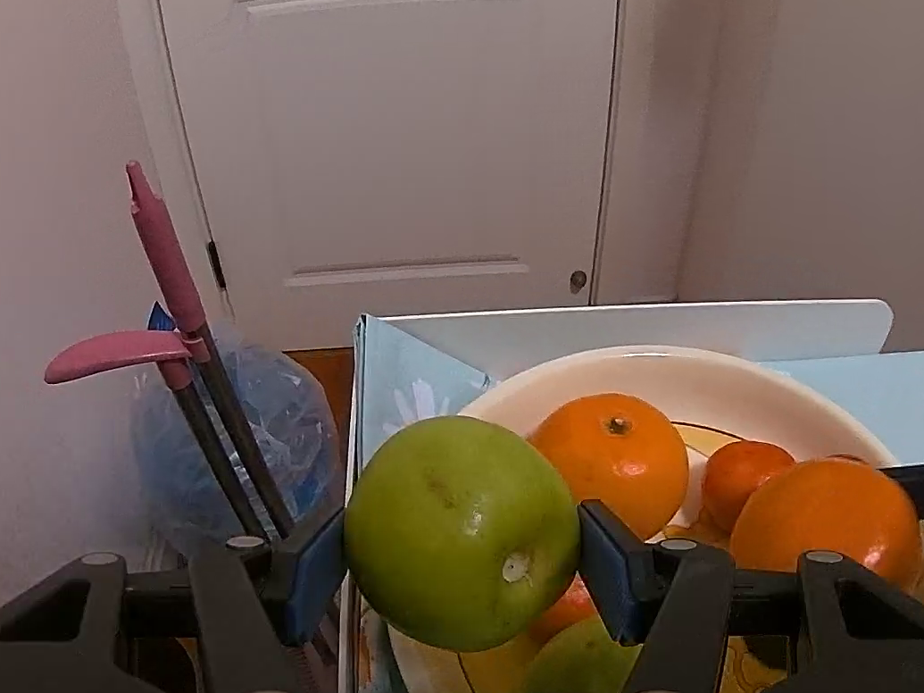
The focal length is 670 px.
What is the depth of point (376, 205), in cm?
120.7
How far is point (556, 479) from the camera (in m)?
0.138
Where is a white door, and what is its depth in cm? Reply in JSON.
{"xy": [384, 16], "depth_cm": 96.3}
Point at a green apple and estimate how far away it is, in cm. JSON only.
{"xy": [462, 534], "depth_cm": 12.2}
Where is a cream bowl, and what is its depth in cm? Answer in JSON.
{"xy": [812, 400], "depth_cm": 24.9}
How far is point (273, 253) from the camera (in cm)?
125.7
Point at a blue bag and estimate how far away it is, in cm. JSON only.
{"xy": [178, 474], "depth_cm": 77.8}
